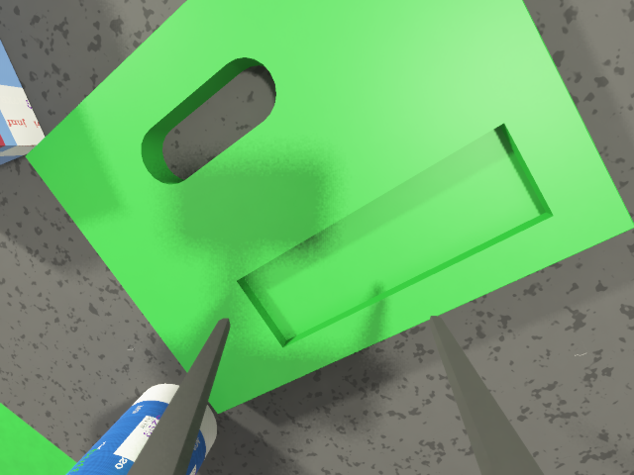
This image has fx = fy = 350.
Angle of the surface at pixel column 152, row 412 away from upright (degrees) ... 0°
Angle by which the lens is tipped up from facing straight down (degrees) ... 19°
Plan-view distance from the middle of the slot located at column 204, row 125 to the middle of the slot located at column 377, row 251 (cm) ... 9.6 cm
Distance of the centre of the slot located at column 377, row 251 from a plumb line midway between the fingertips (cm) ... 1.6 cm
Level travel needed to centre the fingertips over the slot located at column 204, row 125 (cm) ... 9.0 cm
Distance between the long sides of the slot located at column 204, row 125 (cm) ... 2.8 cm
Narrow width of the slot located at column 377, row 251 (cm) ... 4.2 cm
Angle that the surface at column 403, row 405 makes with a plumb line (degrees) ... 90°
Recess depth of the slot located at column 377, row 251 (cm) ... 0.7 cm
